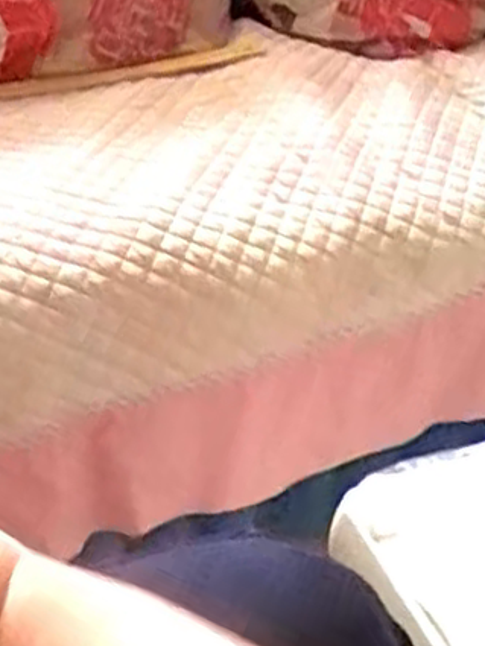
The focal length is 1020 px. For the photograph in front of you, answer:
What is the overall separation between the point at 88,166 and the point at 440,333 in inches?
15.09

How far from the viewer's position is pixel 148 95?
1.189 meters

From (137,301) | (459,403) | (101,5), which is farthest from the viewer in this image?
(101,5)

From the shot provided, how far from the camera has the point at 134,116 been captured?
1146 millimetres

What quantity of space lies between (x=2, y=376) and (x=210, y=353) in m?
0.182

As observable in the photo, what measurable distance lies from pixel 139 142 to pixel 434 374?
0.392 m

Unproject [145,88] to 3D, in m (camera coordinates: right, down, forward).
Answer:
(-0.113, -0.269, 1.195)

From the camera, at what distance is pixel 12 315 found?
839mm

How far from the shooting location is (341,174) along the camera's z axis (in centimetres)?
101.7

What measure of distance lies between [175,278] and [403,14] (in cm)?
64.2

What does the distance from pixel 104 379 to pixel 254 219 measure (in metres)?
0.203

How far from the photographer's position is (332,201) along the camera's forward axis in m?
0.975

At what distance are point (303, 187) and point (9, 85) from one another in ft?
1.367

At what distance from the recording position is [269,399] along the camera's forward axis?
940 millimetres

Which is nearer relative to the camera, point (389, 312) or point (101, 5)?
point (389, 312)

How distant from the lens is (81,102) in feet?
3.888

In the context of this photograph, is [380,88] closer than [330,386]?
No

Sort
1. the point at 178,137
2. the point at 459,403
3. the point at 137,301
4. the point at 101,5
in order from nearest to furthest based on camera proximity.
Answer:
the point at 137,301, the point at 459,403, the point at 178,137, the point at 101,5

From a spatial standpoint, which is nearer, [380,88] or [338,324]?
[338,324]

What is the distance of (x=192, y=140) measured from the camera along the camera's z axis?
3.542ft

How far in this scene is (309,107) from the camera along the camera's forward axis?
45.50 inches

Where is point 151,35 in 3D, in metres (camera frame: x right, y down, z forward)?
(-0.111, -0.344, 1.250)

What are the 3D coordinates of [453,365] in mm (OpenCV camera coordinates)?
(194, 40, 955)
